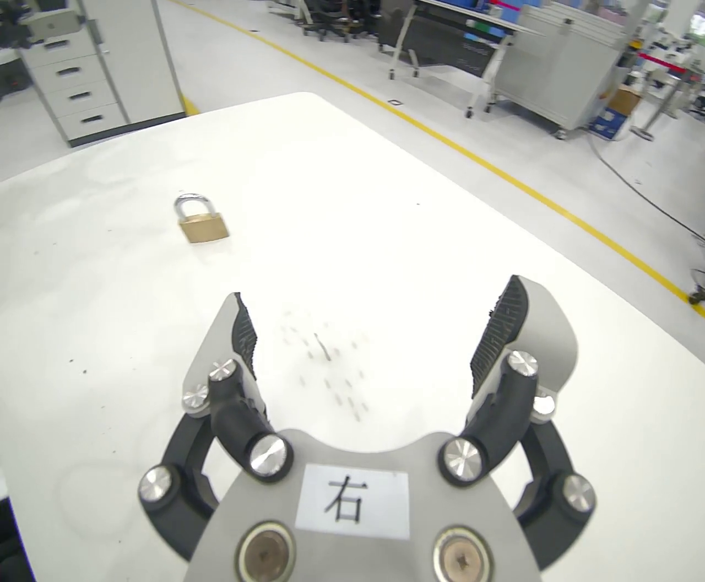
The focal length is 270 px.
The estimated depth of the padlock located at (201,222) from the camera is 292 millimeters.
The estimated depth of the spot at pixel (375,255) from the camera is 312 millimeters.
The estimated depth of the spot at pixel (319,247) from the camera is 313 millimeters.
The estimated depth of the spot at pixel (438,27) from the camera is 2239 millimeters.
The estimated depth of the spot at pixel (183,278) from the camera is 277 millimeters.
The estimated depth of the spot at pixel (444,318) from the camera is 269 millimeters.
